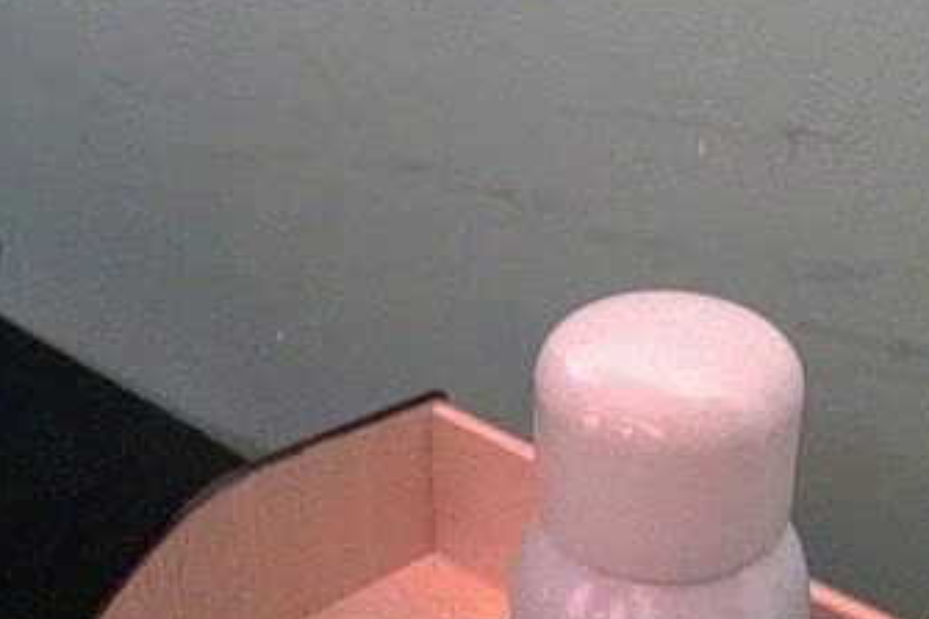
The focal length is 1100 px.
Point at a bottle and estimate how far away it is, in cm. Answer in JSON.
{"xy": [661, 570], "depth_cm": 13.1}
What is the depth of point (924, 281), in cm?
31.6
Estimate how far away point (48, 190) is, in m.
0.647
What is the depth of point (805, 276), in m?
0.340
